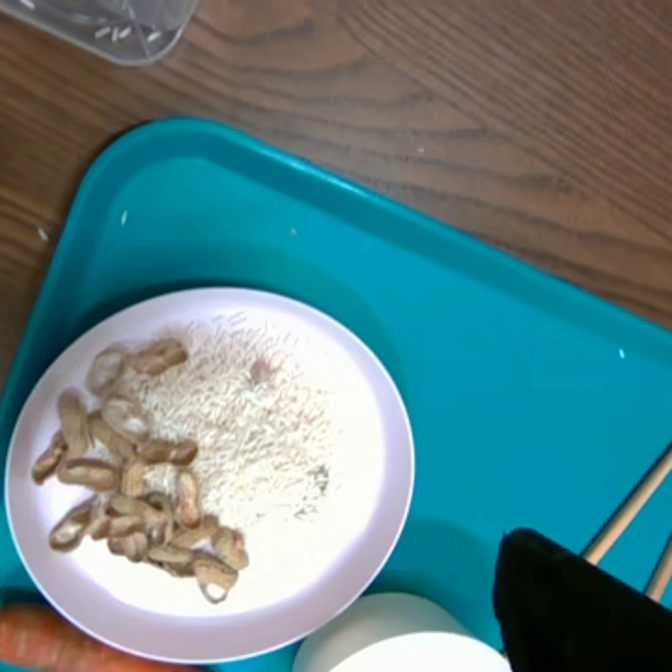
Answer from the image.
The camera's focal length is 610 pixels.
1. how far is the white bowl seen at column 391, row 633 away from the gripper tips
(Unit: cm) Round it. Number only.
22
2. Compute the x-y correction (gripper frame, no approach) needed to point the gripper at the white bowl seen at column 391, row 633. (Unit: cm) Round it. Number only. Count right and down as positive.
7, 18
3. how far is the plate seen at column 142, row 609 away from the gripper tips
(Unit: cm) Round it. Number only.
23
